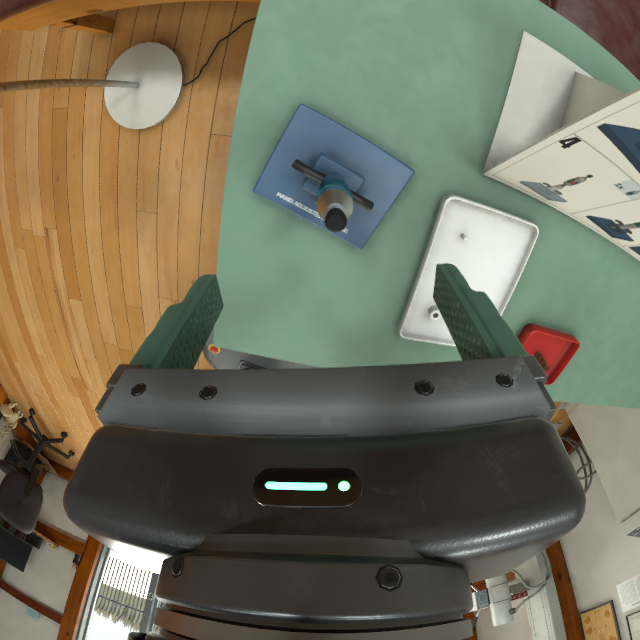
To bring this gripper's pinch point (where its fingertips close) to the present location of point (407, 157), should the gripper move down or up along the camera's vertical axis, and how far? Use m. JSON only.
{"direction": "up", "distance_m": 0.158}

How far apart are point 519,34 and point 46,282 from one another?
2.030 m

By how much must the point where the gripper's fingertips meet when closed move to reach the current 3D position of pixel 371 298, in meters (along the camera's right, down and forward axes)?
(0.064, -0.010, 0.256)

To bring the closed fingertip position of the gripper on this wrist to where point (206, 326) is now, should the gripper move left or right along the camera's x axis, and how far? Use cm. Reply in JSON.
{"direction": "left", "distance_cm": 5.6}

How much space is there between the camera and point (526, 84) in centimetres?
24.7

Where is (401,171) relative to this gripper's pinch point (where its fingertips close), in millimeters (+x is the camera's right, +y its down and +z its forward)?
(82, -138, 148)

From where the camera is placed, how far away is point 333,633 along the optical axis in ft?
0.087

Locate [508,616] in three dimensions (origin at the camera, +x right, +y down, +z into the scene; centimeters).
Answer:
(126.6, 199.1, 127.3)

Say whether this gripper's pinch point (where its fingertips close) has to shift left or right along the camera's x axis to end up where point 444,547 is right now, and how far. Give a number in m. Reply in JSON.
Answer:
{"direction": "right", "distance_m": 0.017}

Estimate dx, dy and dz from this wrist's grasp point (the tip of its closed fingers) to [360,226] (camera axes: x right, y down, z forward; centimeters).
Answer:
(4.2, -8.5, 18.5)

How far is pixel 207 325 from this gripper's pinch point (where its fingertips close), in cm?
6.1

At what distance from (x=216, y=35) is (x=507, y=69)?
3.352 feet

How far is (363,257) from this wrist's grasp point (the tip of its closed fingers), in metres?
0.236

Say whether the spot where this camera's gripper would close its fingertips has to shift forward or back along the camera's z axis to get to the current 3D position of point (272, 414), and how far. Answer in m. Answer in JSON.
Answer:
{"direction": "back", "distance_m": 0.096}

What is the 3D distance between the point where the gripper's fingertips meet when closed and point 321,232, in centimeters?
22.3

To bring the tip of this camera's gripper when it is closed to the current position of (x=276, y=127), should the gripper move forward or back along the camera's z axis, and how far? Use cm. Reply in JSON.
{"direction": "forward", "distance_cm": 13.9}

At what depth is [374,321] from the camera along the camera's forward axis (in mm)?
439

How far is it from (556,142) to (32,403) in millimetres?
3356

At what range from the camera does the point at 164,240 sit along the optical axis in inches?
47.56

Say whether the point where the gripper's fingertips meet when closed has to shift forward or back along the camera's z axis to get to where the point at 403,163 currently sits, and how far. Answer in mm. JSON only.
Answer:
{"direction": "forward", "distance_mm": 144}
